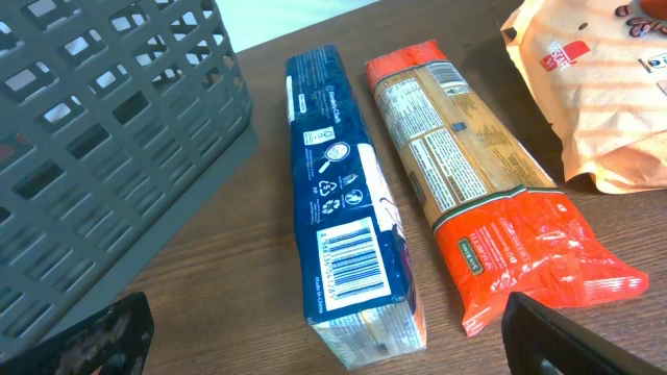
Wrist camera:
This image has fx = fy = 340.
Horizontal move in the image needed to bring the red packet at pixel 470,178 to the orange bag at pixel 594,94: right.
For the orange bag at pixel 594,94 to get to the blue packet at pixel 344,218, it must be dragged across the image to the left.
In this shot, the vertical image direction of the orange bag at pixel 594,94 with respect to the red packet at pixel 470,178 is up.
In image terms, the vertical direction the orange bag at pixel 594,94 must move to reach the blue packet at pixel 344,218 is down.
